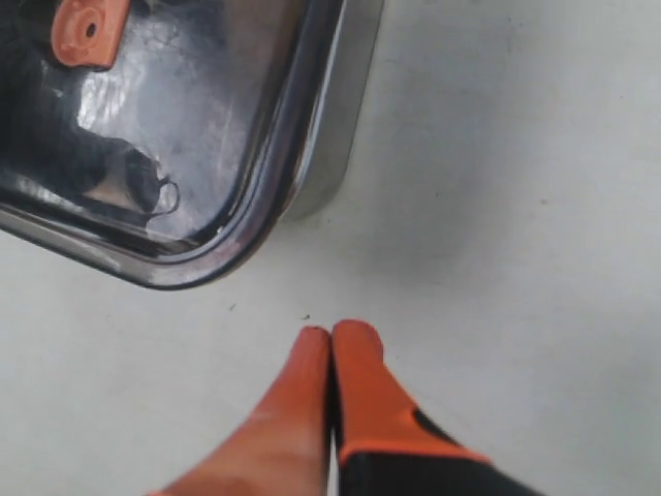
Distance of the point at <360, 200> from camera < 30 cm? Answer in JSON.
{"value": true}
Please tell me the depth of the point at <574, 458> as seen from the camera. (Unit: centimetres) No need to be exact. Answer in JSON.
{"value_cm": 18}
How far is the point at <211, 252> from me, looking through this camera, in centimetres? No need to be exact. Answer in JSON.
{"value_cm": 16}
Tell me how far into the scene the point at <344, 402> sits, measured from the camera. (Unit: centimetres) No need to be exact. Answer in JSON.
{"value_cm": 8}
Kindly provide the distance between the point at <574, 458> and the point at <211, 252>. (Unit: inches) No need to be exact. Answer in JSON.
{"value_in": 6}
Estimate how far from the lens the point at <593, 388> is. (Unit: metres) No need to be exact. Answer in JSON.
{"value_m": 0.18}
